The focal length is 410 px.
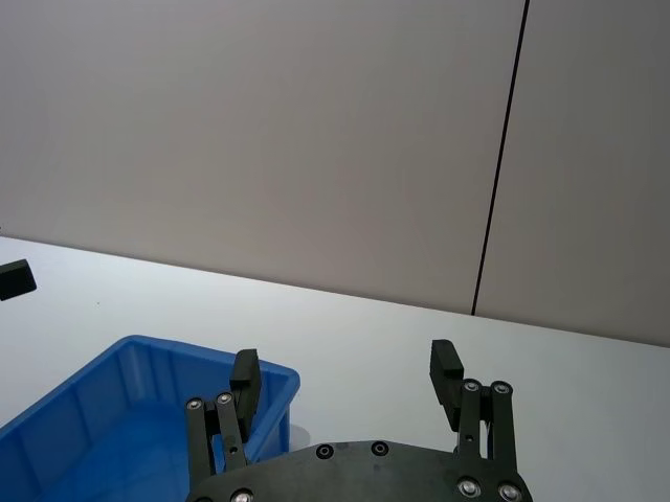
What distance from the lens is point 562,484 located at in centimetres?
33.2

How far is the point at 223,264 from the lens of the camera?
0.67 m

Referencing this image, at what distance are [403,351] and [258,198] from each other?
0.978 feet

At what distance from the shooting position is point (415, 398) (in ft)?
1.37

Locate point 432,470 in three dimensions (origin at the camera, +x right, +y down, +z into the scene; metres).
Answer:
(0.023, 0.052, 0.097)

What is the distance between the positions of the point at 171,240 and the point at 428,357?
17.74 inches

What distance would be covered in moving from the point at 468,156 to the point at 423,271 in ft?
0.54

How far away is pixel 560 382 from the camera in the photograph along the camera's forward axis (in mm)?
441

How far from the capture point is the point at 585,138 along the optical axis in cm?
44.4

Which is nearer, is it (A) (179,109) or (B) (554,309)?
(B) (554,309)

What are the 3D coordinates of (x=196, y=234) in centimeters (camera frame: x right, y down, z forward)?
(-22.0, -2.7, 65.9)

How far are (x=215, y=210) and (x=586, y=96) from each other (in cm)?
50.1

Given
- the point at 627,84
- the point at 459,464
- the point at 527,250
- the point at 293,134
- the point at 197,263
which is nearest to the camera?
the point at 459,464

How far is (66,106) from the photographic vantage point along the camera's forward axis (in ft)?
2.06

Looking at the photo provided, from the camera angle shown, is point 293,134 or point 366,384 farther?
point 293,134

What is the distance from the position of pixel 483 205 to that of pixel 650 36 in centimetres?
22.4

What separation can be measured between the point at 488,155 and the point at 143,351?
425mm

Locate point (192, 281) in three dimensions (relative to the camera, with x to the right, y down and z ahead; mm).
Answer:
(-216, 46, 627)

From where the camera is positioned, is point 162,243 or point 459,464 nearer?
point 459,464

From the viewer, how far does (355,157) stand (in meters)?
0.53

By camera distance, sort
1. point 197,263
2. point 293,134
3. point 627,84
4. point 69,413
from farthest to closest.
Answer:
point 197,263 > point 293,134 > point 627,84 > point 69,413

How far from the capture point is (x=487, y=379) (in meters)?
0.45

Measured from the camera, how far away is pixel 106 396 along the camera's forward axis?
35.9 cm
